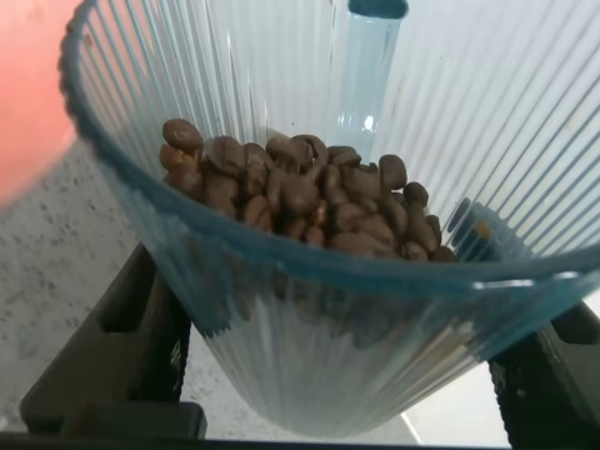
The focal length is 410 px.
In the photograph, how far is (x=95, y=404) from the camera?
63 millimetres

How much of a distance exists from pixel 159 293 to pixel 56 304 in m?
0.10

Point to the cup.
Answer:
(401, 225)

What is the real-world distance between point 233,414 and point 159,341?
196 mm

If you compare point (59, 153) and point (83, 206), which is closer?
point (59, 153)

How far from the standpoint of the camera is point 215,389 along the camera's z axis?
238 millimetres

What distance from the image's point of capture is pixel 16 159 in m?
0.10

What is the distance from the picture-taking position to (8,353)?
5.68 inches

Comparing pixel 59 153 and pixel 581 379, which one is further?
pixel 59 153

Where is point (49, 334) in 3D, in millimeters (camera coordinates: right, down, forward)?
(-99, 43, 158)

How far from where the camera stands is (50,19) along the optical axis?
0.12 m

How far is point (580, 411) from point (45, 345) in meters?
0.17

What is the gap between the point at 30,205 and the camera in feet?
0.52

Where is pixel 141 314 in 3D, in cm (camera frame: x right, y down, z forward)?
(-3.3, 1.9, 8.4)

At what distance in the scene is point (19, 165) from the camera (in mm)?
94

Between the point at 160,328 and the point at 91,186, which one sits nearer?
the point at 160,328

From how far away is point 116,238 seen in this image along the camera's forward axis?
0.636 ft

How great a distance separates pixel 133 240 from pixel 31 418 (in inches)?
5.81
